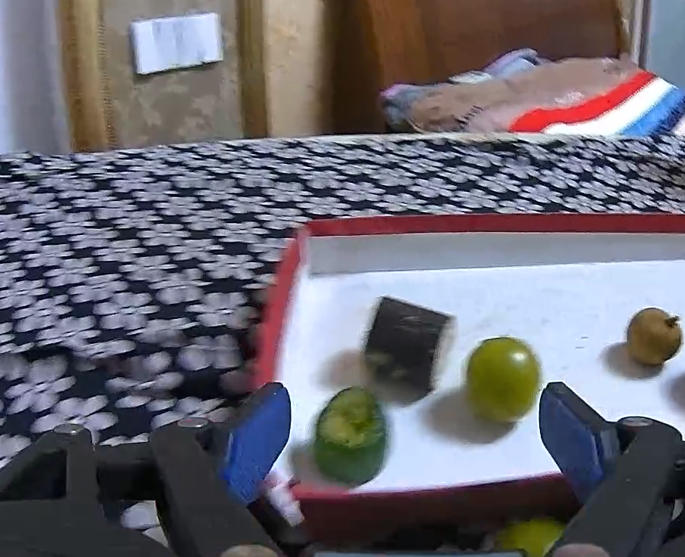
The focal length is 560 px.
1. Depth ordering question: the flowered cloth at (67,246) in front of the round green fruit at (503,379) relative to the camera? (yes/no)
no
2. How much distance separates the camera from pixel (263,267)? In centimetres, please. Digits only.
36.1
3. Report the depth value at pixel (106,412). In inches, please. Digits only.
9.6
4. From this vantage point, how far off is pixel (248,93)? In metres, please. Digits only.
1.058
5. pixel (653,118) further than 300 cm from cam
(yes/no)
no
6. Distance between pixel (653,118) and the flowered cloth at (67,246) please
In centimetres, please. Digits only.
159.0
